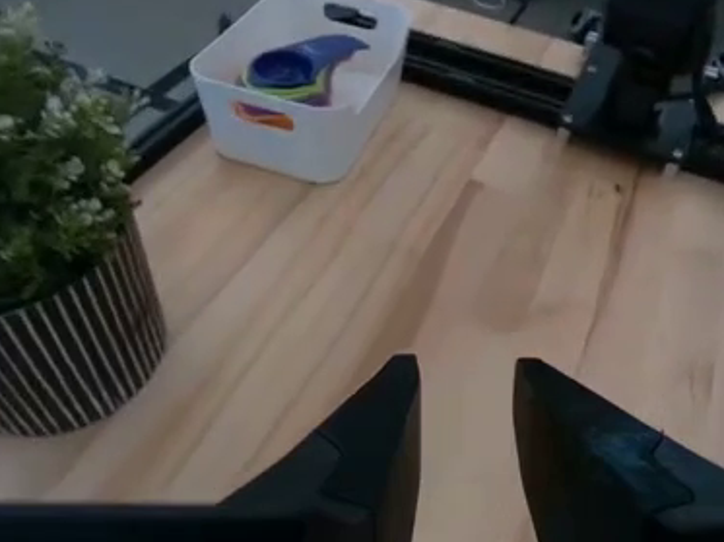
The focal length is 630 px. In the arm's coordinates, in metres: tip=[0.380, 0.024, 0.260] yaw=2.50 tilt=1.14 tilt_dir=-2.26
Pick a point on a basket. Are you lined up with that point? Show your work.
Basket: pixel (284, 136)
Where the gripper would land if lowered vertically: below the picture
Error right in the picture ≈ -0.103 m
Error up in the picture ≈ 0.386 m
Picture right, in the arm's axes = (cos(yaw), sin(yaw)) = (cos(2.50), sin(2.50)) = (-0.801, 0.598)
Picture up, in the arm's axes = (-sin(yaw), cos(yaw)) = (-0.598, -0.801)
Move = error right * picture right + error up * picture up = -0.103 * (-0.801, 0.598) + 0.386 * (-0.598, -0.801) = (-0.148, -0.371) m
New position = tip + move = (0.380, 0.024) + (-0.148, -0.371) = (0.232, -0.347) m
Length of the move = sqrt((-0.148)^2 + (-0.371)^2) = 0.399 m
Lined up (within 0.02 m)? 0.399 >= 0.02, so no
